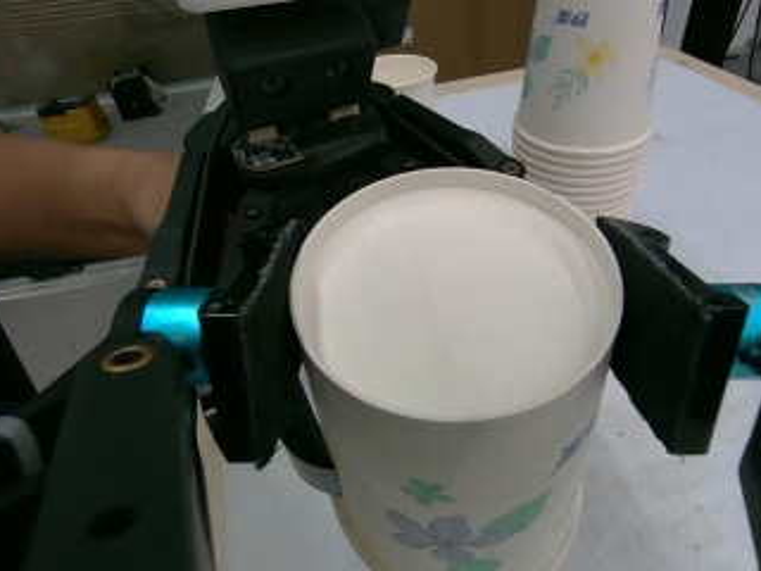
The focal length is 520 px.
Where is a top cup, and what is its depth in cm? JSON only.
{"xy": [593, 53], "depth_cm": 22.7}
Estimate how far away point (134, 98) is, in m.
2.226
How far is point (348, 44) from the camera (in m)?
0.150
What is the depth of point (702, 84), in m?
0.531
